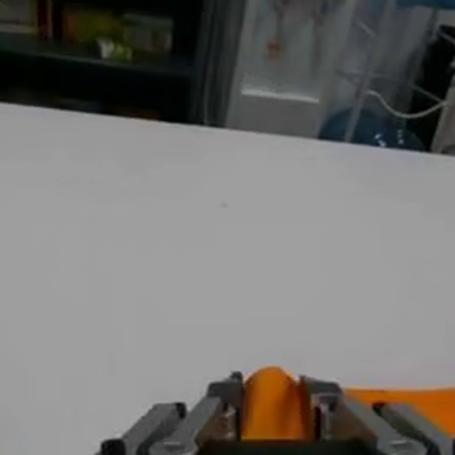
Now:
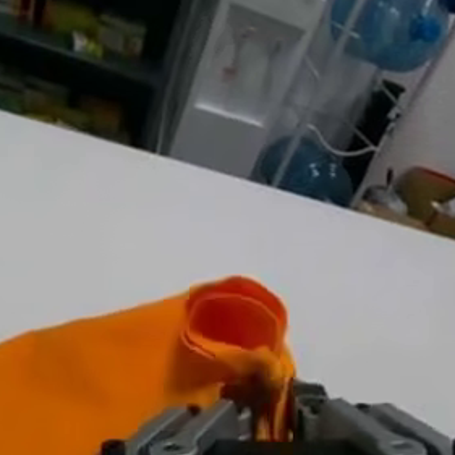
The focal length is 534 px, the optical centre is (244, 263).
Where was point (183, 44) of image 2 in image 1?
[216, 28]
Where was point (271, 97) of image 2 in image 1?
[323, 69]
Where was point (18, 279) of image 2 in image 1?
[114, 357]
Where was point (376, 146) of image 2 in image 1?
[444, 100]
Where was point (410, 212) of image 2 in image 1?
out of view
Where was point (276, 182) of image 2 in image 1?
hidden
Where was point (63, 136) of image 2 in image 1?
[127, 127]
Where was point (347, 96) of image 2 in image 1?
[400, 53]
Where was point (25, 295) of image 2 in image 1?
[132, 385]
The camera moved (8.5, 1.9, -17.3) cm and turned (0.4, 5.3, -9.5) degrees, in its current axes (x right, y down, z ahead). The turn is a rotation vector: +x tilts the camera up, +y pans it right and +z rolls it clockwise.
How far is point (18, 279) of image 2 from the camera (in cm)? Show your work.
In image 1: (114, 357)
Lens distortion: small
Without the rotation = (114, 357) rotated by (-0.4, -5.3, 9.5) degrees = (46, 336)
Disparity in y = 336 - 279 = 57 px
Pixels from centre = 336 - 263 = 73 px
Depth = (focal length * move down - pixels from centre * move ahead) / disparity = (534 * 1.9 - 73 * (-17.3)) / 57 = (1014.6 - (-1262.9)) / 57 = 2277.5 / 57 = 40.0 cm
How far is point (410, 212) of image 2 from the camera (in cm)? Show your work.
In image 1: out of view, so can't triangulate
Depth by eye: about 223.6 cm
